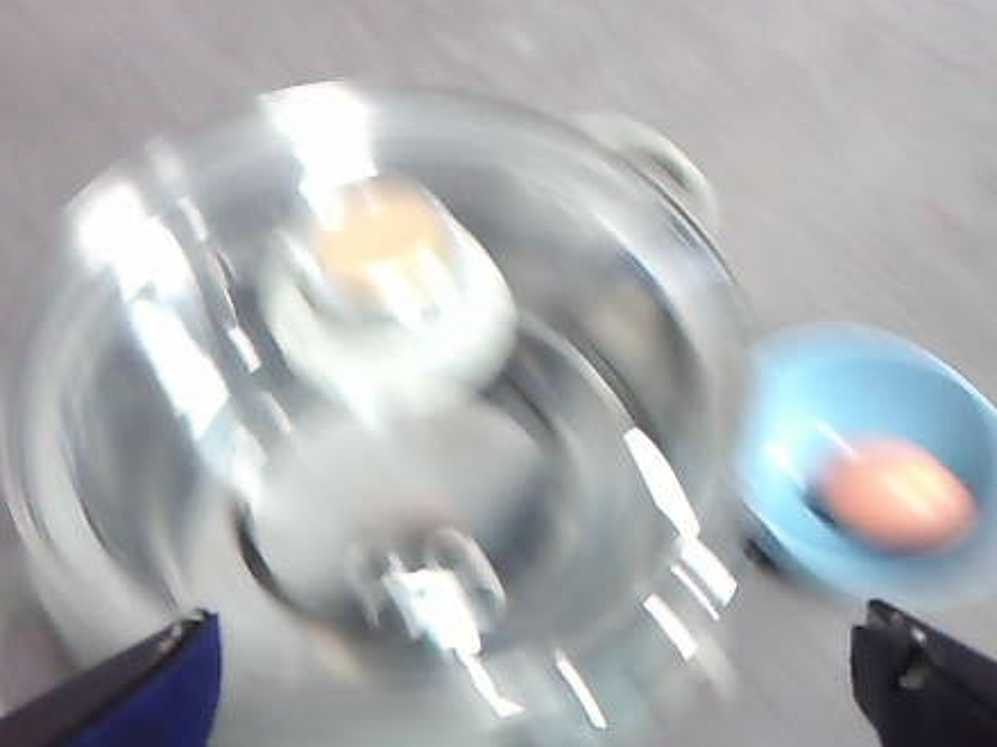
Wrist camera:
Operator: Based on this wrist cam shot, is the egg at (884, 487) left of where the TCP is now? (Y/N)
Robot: N.
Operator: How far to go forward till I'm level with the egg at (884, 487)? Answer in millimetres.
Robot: Approx. 280 millimetres.
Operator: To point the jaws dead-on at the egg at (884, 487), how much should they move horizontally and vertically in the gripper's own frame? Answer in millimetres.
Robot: Right: 143 millimetres, then down: 101 millimetres.
